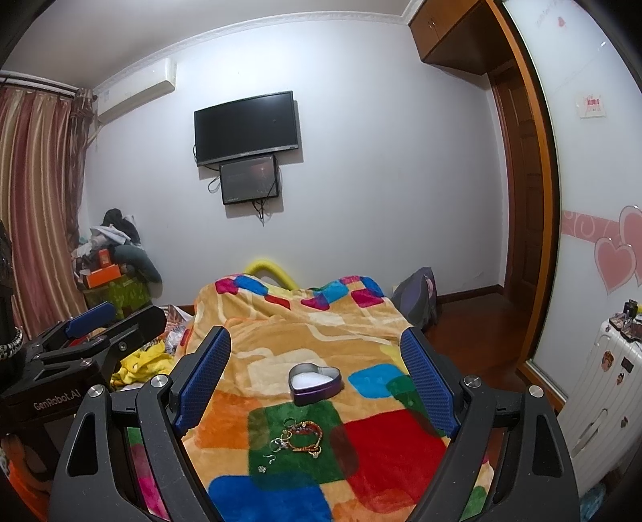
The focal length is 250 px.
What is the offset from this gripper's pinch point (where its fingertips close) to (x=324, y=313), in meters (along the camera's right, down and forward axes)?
(0.042, 0.144, 0.800)

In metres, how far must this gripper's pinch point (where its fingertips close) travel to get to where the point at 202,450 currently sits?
0.315

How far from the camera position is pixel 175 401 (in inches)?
2.89

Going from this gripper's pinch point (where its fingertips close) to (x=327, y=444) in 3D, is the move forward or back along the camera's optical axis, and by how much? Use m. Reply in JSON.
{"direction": "forward", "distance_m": 0.162}

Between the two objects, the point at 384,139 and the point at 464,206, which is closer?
the point at 384,139

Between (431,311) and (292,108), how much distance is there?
166.3 cm

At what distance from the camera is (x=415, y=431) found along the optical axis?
282 mm

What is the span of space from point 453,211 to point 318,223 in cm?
106.3

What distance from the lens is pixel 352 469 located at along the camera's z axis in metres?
0.242

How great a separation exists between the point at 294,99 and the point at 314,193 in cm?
71.3

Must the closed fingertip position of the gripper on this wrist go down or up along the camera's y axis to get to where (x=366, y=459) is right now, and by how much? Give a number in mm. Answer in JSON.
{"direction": "down", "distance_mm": 225}

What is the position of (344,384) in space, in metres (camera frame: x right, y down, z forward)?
(0.060, 0.227, 0.435)

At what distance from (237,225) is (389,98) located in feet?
4.813

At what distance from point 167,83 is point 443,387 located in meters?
2.251

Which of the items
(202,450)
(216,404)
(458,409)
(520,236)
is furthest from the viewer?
(520,236)

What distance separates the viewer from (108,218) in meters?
1.547

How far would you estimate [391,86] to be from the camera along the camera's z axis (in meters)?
1.429

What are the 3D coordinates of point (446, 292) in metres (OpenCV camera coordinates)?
(1.119, 0.225, 1.858)

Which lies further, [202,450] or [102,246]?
[102,246]

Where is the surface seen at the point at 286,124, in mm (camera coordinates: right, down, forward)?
(-172, -936, 1451)

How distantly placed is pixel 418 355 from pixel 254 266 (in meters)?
1.687

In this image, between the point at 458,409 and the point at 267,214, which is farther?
the point at 267,214

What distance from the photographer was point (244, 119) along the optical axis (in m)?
1.430

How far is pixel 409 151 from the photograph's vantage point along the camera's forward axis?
5.132 feet

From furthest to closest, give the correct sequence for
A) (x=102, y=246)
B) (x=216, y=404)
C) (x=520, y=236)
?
(x=520, y=236) > (x=102, y=246) > (x=216, y=404)

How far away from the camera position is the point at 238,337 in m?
0.711

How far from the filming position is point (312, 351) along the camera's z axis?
1.824ft
